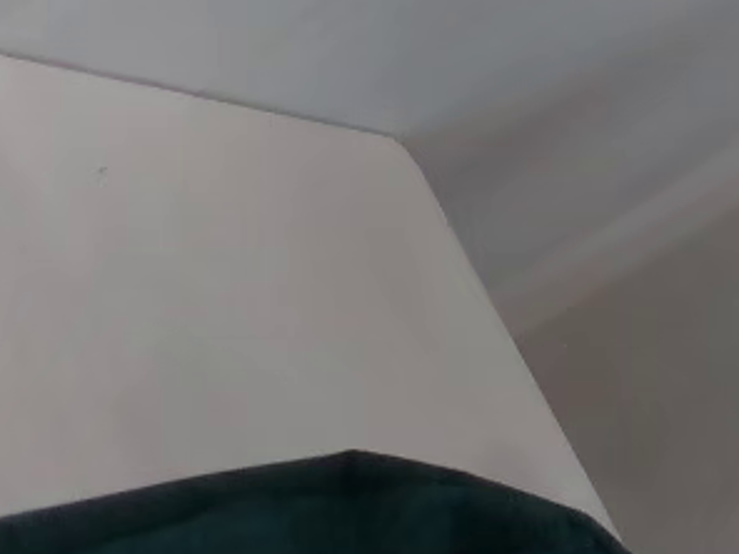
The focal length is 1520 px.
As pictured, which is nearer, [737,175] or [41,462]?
[41,462]

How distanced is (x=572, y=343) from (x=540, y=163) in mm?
555

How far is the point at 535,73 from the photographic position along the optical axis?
871 millimetres

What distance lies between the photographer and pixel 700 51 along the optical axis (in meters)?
0.981

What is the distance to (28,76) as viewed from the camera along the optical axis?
1.879ft

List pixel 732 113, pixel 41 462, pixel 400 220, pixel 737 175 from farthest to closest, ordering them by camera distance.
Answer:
pixel 737 175
pixel 732 113
pixel 400 220
pixel 41 462

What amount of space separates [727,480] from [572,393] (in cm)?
18.0

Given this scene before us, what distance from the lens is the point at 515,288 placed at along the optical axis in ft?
4.513

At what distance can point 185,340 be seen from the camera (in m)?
0.572

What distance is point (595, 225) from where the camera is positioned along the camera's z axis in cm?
130.5

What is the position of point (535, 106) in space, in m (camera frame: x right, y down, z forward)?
(0.102, -0.105, 0.929)

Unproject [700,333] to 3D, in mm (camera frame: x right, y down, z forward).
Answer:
(336, 57, 1534)

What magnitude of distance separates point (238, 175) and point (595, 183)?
1.807ft

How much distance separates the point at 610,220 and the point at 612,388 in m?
0.302

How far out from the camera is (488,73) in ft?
2.733

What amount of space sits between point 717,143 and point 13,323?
853mm

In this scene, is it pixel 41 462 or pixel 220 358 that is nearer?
pixel 41 462

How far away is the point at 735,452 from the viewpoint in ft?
5.026

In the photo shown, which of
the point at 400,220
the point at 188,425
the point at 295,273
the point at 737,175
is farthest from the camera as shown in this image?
the point at 737,175

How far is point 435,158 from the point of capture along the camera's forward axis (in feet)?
3.062

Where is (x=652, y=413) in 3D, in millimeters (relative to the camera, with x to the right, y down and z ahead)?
(292, 141, 1556)

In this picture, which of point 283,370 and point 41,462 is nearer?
point 41,462

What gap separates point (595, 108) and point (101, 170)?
485 millimetres
